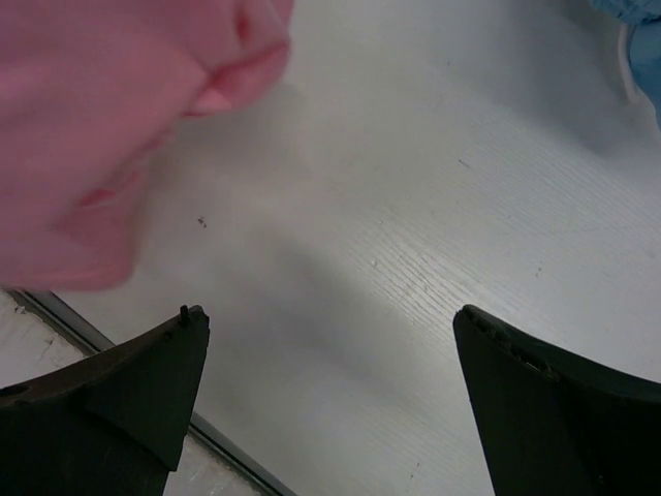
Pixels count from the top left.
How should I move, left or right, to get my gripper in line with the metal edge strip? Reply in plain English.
Relative to the gripper, the metal edge strip is on the left.

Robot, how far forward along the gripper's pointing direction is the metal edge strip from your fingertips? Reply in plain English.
Along where the gripper points, the separation between its tips and the metal edge strip is 8.9 cm.

